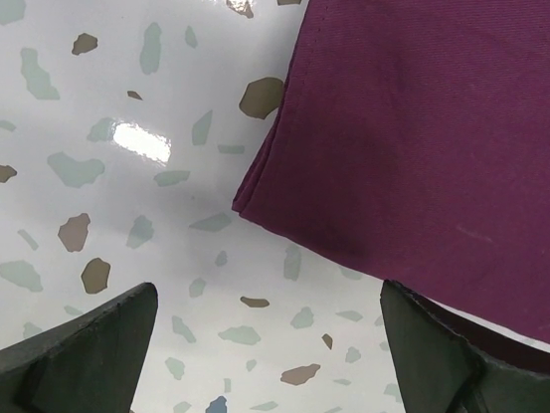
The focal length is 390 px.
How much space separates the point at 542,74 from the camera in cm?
14.7

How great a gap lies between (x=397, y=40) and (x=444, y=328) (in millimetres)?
104

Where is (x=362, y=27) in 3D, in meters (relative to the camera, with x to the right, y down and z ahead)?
(0.032, -0.065, 0.141)

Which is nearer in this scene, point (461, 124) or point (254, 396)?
point (461, 124)

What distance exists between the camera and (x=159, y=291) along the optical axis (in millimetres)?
185

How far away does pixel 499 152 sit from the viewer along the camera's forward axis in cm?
15.8

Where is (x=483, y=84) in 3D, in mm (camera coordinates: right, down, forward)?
(81, -48, 148)

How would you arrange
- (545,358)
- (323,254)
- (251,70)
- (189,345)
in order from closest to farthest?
(545,358), (251,70), (323,254), (189,345)

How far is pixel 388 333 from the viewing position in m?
0.137

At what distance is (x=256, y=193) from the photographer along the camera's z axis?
163 mm

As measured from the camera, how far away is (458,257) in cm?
17.6

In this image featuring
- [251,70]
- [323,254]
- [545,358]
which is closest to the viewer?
[545,358]

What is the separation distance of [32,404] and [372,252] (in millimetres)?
137

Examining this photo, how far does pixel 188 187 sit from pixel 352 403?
153 millimetres

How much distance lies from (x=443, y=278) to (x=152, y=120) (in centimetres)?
14.7

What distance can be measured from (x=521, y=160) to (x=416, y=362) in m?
0.105

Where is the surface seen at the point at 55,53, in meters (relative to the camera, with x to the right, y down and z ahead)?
(-0.080, -0.056, 0.146)

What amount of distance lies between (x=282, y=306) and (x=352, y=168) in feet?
0.249

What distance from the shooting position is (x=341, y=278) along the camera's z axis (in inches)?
7.21

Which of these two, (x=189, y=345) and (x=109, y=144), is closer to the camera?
(x=109, y=144)

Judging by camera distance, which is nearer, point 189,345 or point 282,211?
point 282,211

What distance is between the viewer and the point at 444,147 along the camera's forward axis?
0.157 m

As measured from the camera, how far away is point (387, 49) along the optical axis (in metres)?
0.144
